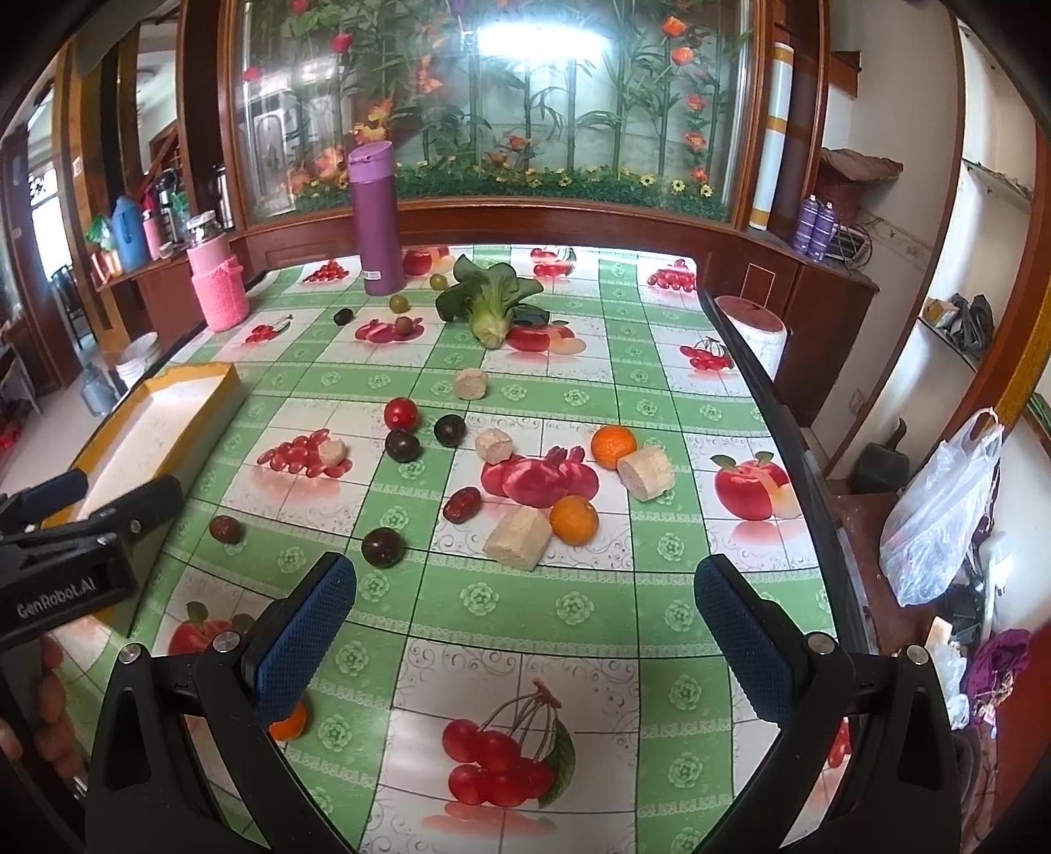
Q: If both were the same real size, which would look smaller in the photo: the pale cut chunk at pixel (516, 544) or the leafy green vegetable at pixel (487, 297)?
A: the leafy green vegetable
Q: In OpenGL-style texture coordinates with v = 0 at the bottom of the image, which has the greater v, the leafy green vegetable at pixel (487, 297) or the pale cut chunk at pixel (516, 544)?
A: the leafy green vegetable
